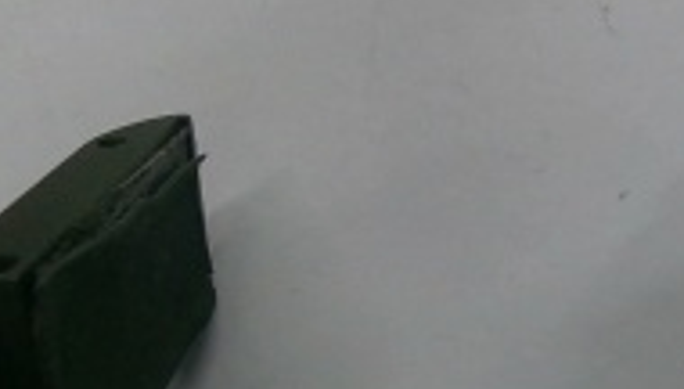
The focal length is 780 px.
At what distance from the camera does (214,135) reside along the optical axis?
0.385ft

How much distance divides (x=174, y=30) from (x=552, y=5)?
59 mm

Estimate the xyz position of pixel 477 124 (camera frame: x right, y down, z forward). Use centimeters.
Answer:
(2.0, -1.0, 11.3)

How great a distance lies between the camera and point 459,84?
0.380 ft

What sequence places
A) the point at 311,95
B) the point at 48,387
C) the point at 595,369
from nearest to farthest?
the point at 48,387, the point at 595,369, the point at 311,95

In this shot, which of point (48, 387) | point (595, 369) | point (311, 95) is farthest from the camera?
point (311, 95)

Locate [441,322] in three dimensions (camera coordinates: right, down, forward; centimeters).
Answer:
(1.3, 1.7, 10.1)

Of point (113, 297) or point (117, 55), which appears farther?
point (117, 55)

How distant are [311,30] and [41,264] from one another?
0.066 meters

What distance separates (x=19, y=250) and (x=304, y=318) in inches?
1.70

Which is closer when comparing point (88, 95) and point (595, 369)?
point (595, 369)

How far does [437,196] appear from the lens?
0.357ft

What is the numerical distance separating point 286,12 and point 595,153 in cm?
5.3

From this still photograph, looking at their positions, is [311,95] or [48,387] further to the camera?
[311,95]

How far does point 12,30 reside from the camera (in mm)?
129

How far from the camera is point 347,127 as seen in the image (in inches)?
4.53

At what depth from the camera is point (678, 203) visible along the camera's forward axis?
4.09 inches

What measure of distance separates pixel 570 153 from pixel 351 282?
36 millimetres

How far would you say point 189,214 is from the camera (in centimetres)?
9.0

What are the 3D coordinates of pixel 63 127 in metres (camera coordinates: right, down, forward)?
(-0.040, -0.010, 0.121)

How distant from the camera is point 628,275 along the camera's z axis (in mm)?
101

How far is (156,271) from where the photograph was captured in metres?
0.083
